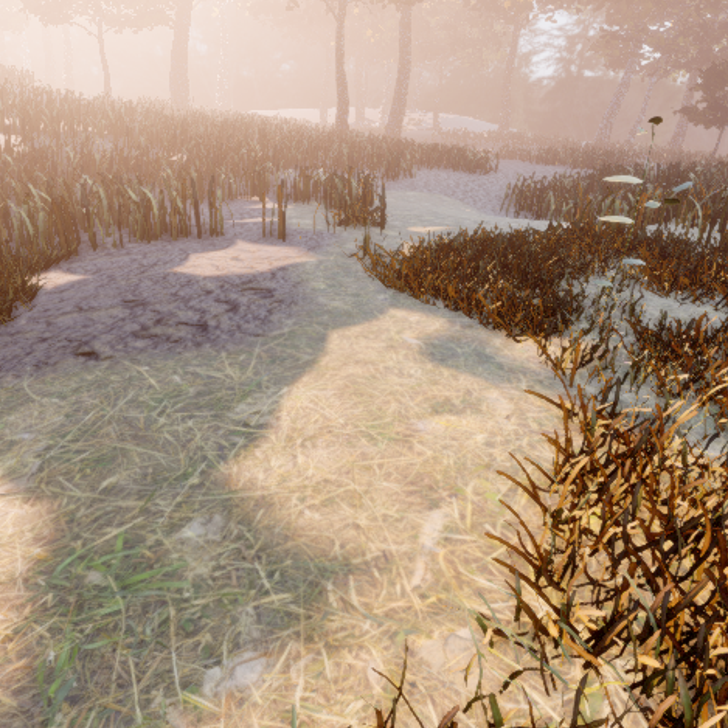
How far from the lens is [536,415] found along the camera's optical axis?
4.38 m

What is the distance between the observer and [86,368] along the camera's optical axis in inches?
179

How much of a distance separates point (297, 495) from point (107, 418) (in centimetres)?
178

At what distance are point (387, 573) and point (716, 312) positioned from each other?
664 cm

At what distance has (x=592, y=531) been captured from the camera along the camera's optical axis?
3101 millimetres

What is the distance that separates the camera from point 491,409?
4.40m

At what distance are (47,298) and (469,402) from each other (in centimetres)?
555

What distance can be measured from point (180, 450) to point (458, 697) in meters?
2.30

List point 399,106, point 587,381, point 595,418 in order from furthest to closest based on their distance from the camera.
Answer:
point 399,106 > point 587,381 > point 595,418

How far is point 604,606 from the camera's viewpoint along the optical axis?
105 inches

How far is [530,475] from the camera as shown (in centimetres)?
360

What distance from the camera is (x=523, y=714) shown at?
2.15m

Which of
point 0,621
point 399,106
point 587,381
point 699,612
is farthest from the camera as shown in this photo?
point 399,106

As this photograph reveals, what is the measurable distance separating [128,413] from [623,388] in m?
4.54

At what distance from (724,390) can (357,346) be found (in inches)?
131

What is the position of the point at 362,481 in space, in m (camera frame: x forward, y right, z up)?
(3.37, -0.02, -0.78)

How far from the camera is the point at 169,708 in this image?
202 cm

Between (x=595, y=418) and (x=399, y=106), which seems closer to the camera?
(x=595, y=418)

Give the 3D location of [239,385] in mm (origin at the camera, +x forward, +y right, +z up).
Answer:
(4431, -1137, -187)

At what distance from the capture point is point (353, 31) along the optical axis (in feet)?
182

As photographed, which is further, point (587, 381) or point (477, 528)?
point (587, 381)

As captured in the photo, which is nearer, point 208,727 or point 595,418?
point 208,727

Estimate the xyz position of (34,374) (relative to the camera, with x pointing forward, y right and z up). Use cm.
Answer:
(438, -306, -10)
